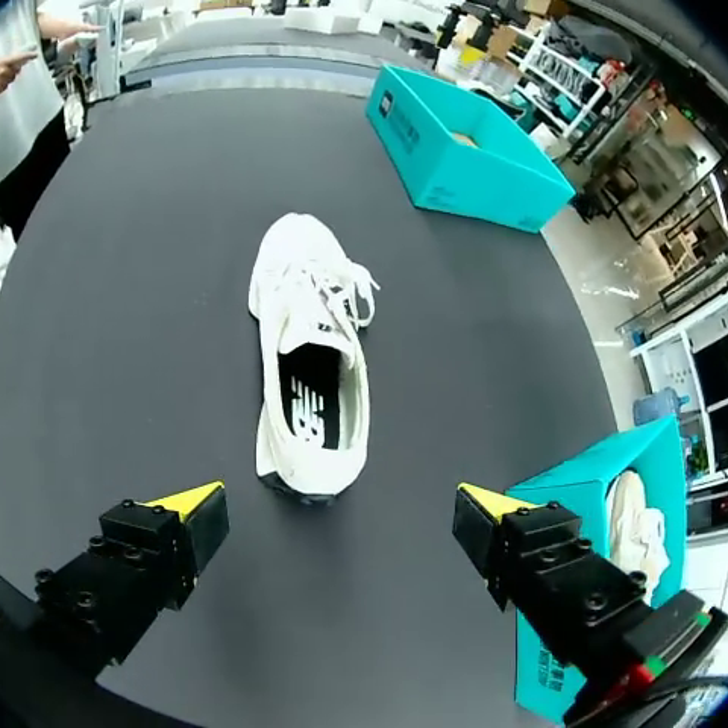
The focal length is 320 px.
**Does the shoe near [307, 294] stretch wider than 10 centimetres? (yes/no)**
No.

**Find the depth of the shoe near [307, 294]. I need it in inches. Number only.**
9.6

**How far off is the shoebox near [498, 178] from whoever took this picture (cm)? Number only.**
38.1

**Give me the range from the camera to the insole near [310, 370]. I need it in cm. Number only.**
27.4

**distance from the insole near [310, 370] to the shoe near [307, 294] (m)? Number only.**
0.066

